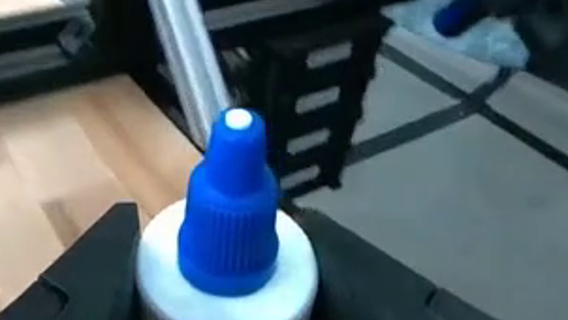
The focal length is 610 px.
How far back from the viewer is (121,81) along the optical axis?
382 mm

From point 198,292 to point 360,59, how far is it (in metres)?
0.455

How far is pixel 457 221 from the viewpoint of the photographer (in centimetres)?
169.4

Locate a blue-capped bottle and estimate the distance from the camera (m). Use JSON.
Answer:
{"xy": [230, 253], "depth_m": 0.083}

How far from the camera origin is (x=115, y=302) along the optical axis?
7.4 centimetres

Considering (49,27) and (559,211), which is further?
(559,211)

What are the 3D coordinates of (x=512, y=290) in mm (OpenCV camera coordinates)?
(521, 303, 1536)

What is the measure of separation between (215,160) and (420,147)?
1893mm

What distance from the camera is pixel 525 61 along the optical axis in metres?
2.313

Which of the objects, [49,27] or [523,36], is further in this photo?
[523,36]

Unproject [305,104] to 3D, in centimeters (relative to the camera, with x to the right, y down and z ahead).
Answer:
(1.6, -4.6, 50.9)

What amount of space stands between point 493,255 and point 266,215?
1637 mm

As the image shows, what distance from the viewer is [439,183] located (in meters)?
1.804

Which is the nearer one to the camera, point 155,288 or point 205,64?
point 155,288

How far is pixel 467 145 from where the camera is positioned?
6.493 ft

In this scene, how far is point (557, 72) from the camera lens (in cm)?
227.9

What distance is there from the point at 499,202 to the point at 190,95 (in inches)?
62.57

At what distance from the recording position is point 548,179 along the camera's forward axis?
1.909 metres
